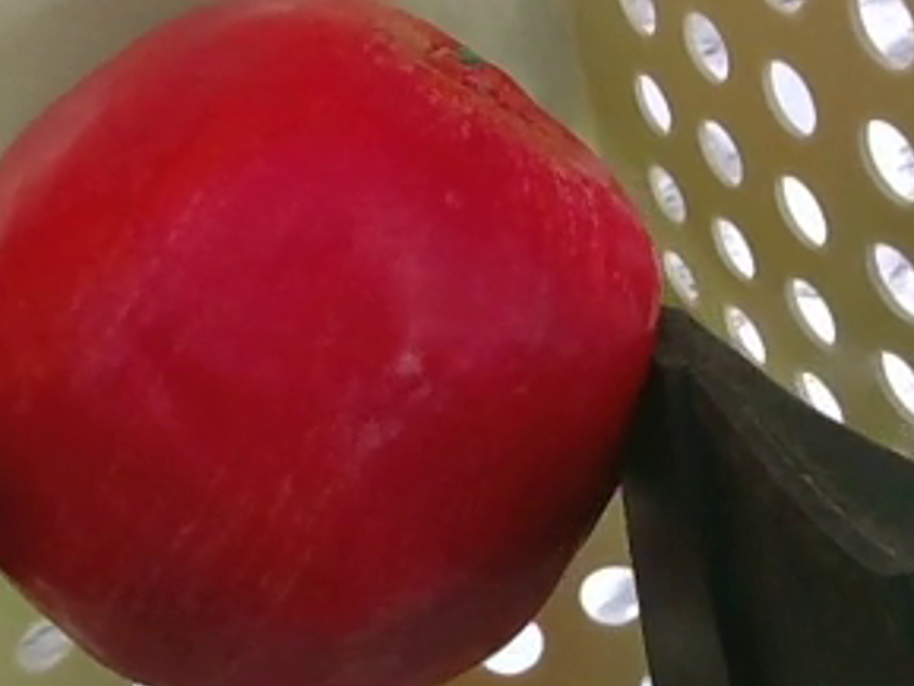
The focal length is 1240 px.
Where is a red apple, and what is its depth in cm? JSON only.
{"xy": [292, 343], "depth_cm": 10.6}
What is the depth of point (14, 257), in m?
0.112
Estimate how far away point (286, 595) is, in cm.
10.9
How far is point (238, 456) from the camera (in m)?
0.106
